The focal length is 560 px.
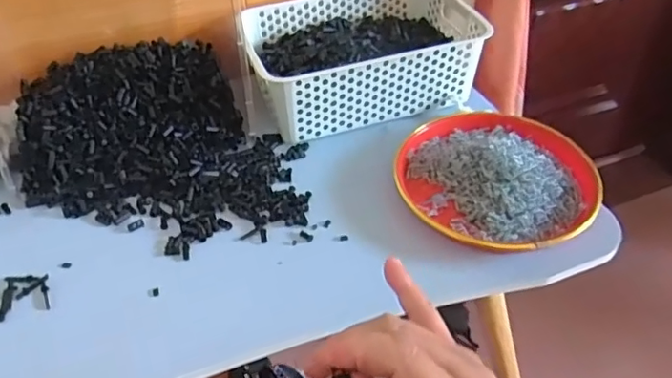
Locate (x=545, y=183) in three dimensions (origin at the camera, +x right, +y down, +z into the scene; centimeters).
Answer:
(23.3, -0.7, 63.7)

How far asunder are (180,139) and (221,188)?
0.299 feet

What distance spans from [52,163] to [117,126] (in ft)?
0.290

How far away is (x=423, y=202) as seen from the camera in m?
0.651

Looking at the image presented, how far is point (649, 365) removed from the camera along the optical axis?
1451 millimetres

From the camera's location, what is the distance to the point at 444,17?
831 millimetres

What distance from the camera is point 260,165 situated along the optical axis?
0.705 metres

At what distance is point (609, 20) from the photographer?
1.610 metres

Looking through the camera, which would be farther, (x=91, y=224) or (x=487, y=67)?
(x=487, y=67)

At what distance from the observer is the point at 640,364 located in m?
1.456

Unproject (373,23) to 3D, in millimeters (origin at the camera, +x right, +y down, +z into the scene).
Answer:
(57, -254, 840)

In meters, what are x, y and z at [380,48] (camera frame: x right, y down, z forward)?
(0.062, -0.199, 0.777)

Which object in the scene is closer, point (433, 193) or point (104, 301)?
point (104, 301)

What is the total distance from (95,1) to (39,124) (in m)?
0.172

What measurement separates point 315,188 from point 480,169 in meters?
0.193

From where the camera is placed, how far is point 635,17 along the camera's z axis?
1.605m

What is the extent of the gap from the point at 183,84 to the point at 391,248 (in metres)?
0.344

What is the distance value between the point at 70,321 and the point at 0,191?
0.716ft

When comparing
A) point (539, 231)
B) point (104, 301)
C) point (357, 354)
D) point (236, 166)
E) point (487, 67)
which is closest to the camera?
point (357, 354)

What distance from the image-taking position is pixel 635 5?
155.3cm

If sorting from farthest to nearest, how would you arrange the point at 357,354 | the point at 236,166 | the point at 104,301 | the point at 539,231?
the point at 236,166 > the point at 539,231 > the point at 104,301 > the point at 357,354

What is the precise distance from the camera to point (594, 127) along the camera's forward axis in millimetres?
1990
